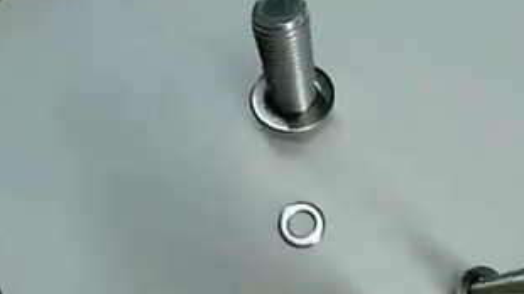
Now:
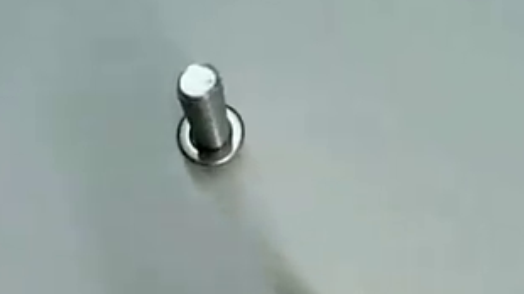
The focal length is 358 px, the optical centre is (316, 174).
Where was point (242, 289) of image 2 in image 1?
[374, 272]
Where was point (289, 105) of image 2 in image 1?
[363, 58]
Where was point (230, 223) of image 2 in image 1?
[339, 198]
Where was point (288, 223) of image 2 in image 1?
[405, 181]
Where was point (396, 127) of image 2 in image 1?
[477, 58]
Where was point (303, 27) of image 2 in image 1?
out of view
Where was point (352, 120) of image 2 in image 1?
[433, 60]
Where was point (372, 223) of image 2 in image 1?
[492, 160]
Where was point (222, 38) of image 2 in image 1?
hidden
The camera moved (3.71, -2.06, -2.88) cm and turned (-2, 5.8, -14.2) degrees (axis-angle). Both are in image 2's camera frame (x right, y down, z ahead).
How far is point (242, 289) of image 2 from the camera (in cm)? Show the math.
In image 1: (374, 272)
Lens distortion: too large to triangulate
Depth ≈ 17.2 cm
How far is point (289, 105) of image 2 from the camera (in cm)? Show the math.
In image 1: (363, 58)
Lens distortion: too large to triangulate
Depth ≈ 20.9 cm
